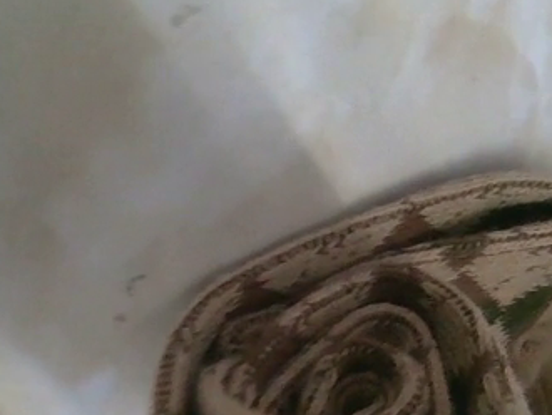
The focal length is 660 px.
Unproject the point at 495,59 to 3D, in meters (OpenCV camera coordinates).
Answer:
(0.037, -0.025, 0.114)

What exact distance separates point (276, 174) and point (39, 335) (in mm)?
40

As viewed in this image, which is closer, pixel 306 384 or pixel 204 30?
pixel 204 30

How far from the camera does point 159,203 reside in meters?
0.088

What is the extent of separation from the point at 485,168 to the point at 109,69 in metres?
0.080

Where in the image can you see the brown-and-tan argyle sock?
(373,402)

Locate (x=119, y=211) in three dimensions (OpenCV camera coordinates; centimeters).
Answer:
(-2.0, 0.1, 8.5)

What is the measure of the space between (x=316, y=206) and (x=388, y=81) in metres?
0.022

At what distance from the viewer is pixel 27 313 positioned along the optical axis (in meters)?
0.084

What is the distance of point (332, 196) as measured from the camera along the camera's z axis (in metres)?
0.107

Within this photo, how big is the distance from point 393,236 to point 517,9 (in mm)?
42

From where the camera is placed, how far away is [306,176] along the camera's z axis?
10.2 centimetres

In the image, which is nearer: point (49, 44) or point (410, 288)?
point (49, 44)

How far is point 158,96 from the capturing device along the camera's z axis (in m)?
0.081

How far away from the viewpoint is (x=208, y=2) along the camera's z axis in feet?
0.258

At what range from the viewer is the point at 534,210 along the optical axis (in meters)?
0.124

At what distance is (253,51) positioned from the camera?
0.085 metres

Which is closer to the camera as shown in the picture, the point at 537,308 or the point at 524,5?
the point at 524,5
